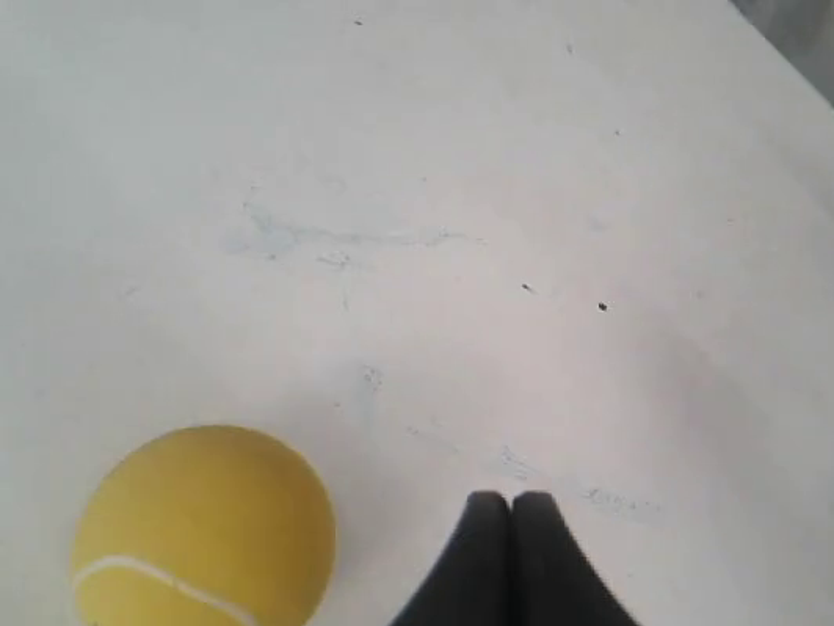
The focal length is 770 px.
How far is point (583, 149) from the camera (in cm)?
42.9
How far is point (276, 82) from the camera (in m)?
0.340
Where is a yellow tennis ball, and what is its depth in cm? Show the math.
Location: (203, 553)
Opposite edges: (91, 497), (315, 609)
Span in the image = sqrt((315 - 91)^2 + (609 - 497)^2) = 250 px
Physical span: about 5.4 cm
Distance from the camera = focal length * physical span / span in the image = 770 * 5.4 / 250 = 16.6 cm
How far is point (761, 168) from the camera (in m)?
0.519
